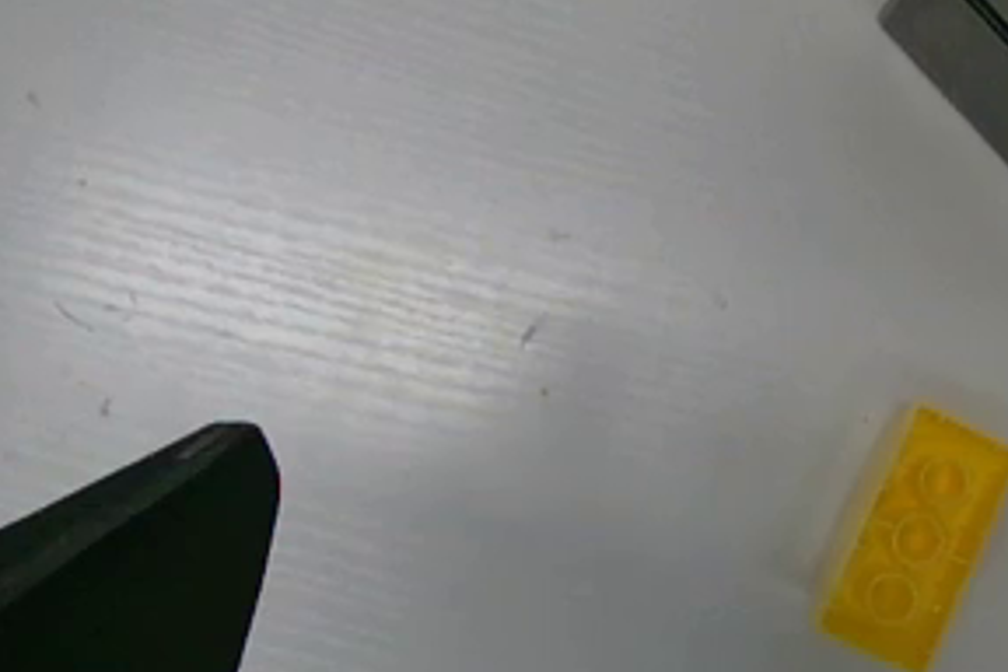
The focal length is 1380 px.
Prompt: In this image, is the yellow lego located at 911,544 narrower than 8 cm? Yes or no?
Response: yes

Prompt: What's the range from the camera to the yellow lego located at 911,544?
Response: Maybe 13.5 in.

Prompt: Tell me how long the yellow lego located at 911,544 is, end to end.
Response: It's 2.4 in long.

